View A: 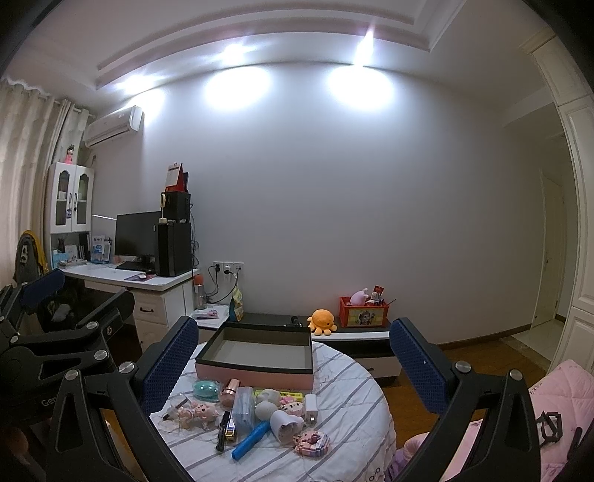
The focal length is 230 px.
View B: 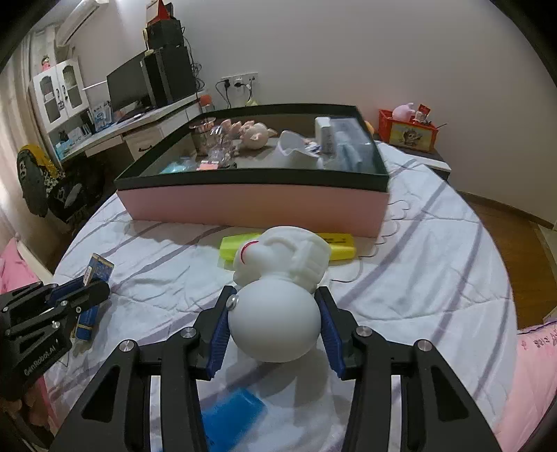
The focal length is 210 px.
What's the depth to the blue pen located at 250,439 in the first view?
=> 0.28 m
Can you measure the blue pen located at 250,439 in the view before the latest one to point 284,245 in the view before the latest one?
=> 1.42 m
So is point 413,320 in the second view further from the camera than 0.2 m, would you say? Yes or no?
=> No
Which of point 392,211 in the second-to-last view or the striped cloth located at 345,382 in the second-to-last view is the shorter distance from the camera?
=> The striped cloth located at 345,382 in the second-to-last view
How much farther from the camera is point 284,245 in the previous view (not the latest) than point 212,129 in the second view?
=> 1.39 m
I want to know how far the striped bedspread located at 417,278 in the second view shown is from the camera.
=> 0.13 m
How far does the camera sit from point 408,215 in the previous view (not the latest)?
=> 1.60 m
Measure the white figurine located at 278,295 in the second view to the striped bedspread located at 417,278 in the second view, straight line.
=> 0.11 m
